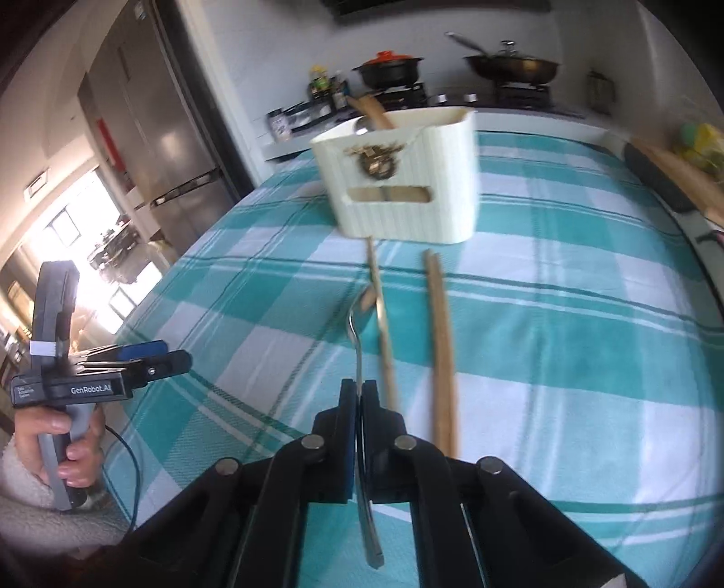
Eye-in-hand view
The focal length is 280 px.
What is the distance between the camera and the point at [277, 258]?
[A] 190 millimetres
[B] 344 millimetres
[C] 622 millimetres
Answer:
B
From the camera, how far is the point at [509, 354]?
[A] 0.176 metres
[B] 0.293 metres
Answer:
A
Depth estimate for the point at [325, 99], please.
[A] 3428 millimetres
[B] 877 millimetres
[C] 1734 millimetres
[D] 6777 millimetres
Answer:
B
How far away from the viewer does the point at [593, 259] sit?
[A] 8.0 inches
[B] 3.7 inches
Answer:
A
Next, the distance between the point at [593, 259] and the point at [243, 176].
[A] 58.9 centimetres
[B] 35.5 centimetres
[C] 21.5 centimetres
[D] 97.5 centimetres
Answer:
D
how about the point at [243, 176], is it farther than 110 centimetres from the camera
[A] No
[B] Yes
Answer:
A
